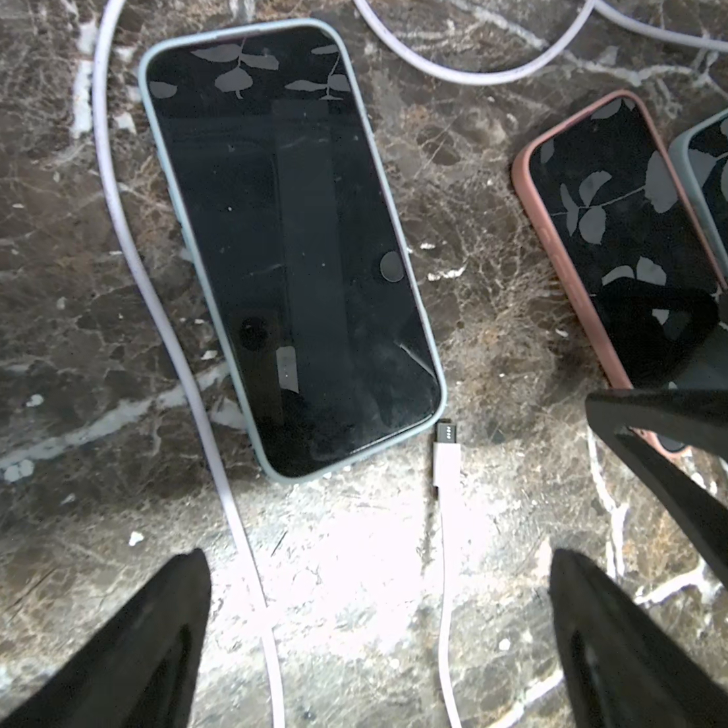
Query: fingertips to the phone at [280, 194], forward component along the gripper's pointing direction only in centimeters? Spell it out.
Result: ten centimetres
Query: Identify whether the phone at [280, 194] is left or right of the gripper in the image.
Result: left
Query: To aim straight at the phone at [280, 194], how far up or down in the gripper's own frame should the gripper travel in centimeters? Spell it out.
Result: up: five centimetres
